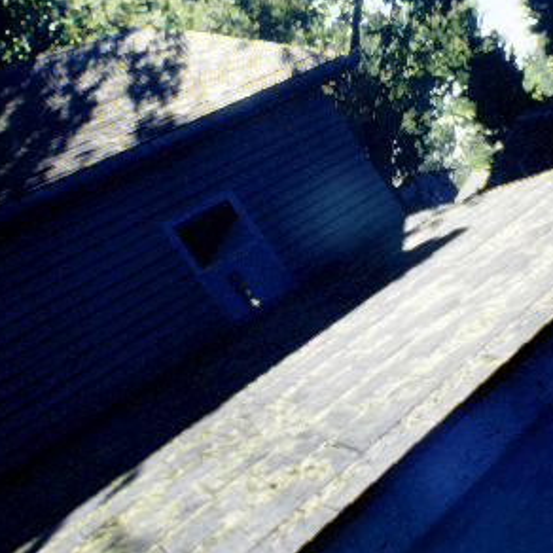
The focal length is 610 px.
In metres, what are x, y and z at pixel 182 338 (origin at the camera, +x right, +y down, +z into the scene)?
(-1.07, 0.76, 7.56)

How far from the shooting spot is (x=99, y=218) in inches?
303

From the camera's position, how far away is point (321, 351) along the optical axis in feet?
15.2

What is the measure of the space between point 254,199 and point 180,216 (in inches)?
39.2

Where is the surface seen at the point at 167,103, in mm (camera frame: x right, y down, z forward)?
(-1418, -2369, 8946)

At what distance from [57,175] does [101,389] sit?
2.49m

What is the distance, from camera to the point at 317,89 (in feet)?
29.5

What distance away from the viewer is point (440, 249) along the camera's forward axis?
224 inches

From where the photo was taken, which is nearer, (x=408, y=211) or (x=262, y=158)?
(x=262, y=158)

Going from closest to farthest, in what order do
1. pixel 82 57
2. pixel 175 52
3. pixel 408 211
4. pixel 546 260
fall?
pixel 546 260, pixel 175 52, pixel 82 57, pixel 408 211

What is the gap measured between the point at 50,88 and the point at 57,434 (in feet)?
21.7

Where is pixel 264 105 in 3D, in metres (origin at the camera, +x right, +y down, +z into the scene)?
(-0.10, -2.24, 8.31)

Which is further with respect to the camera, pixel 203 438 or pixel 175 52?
pixel 175 52

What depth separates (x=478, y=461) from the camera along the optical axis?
2.64m

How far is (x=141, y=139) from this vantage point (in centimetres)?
792

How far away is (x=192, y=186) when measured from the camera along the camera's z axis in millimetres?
8116

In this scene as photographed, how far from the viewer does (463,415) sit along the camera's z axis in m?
2.66

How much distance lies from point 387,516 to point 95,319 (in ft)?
18.1

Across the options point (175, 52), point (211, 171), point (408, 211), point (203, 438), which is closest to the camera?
point (203, 438)

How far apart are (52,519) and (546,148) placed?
4363 cm

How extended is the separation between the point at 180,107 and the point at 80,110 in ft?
5.94

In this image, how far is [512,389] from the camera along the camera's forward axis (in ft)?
9.16

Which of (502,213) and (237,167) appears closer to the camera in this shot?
(502,213)
